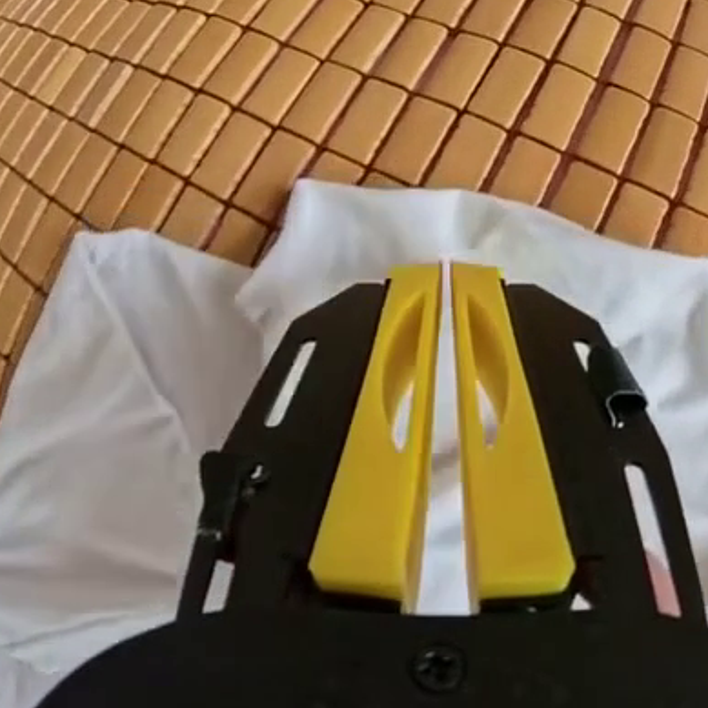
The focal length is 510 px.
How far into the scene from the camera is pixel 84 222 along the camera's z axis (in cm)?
21.2

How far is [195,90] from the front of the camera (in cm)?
20.6

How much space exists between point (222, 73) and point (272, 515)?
201 millimetres

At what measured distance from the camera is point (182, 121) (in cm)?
20.5

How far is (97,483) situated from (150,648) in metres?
0.164

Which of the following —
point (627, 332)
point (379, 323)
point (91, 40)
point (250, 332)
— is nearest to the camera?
point (379, 323)

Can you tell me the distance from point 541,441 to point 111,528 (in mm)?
182

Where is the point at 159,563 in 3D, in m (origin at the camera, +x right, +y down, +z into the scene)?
(-0.076, 0.081, 0.186)

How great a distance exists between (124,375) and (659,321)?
7.79 inches

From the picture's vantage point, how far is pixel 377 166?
18.3 cm

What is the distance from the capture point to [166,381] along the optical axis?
0.191 metres

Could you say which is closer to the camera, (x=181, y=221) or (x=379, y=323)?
(x=379, y=323)

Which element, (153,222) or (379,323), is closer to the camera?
(379,323)

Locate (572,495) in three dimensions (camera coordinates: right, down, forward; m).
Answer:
(0.030, 0.021, 0.067)

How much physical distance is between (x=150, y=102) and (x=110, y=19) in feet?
0.261

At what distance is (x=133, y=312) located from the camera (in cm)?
19.7

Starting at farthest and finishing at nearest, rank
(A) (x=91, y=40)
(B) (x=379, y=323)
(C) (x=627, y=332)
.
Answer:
(A) (x=91, y=40) > (C) (x=627, y=332) > (B) (x=379, y=323)

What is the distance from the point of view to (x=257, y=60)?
0.200 m

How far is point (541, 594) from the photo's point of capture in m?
0.059

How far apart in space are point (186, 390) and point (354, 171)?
0.103 meters

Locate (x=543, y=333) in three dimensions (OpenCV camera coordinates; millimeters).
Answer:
(35, -3, 90)

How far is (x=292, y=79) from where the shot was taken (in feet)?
0.639

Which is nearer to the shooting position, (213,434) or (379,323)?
(379,323)
